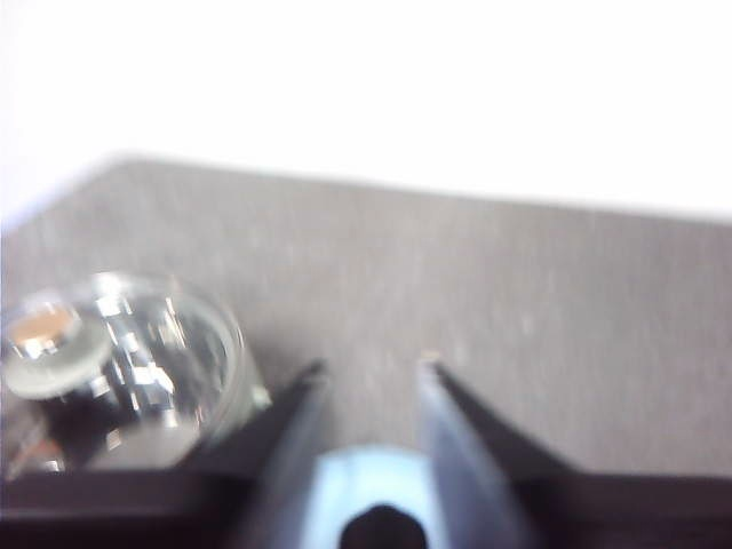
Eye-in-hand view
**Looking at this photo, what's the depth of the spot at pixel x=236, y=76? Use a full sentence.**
From the look of it, the spot at pixel x=236, y=76 is 33.4 inches from the camera.

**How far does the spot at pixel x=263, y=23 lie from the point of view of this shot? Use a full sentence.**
The photo places the spot at pixel x=263, y=23 at a depth of 30.5 inches.

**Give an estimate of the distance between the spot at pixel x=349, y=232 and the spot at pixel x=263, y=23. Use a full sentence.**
The actual distance between the spot at pixel x=349, y=232 and the spot at pixel x=263, y=23 is close to 13.4 inches.

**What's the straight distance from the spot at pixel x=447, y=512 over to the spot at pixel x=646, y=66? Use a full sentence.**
The straight-line distance between the spot at pixel x=447, y=512 and the spot at pixel x=646, y=66 is 26.6 inches.

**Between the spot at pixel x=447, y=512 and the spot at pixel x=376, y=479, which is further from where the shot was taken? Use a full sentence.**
For the spot at pixel x=376, y=479 versus the spot at pixel x=447, y=512, the deeper object is the spot at pixel x=376, y=479.

